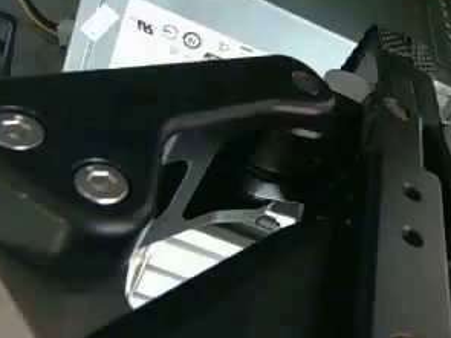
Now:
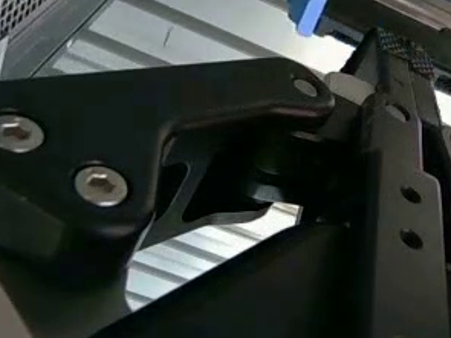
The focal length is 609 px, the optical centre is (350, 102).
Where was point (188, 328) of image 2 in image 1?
on the gripper
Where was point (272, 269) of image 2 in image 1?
on the gripper
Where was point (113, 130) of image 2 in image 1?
on the gripper
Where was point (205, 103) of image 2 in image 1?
on the gripper
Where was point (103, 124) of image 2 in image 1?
on the gripper
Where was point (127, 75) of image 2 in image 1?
on the gripper
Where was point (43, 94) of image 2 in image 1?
on the gripper
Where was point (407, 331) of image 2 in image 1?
on the gripper
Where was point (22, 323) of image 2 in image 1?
on the gripper
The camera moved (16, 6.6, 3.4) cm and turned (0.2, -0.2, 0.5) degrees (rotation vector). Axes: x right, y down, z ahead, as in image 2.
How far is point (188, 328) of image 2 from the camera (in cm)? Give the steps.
Same point in image 1: it moves with the camera, so can't triangulate
Depth by eye ≈ 6.5 cm
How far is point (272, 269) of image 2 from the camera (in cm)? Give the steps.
Same point in image 1: it moves with the camera, so can't triangulate
Depth by eye ≈ 7.8 cm
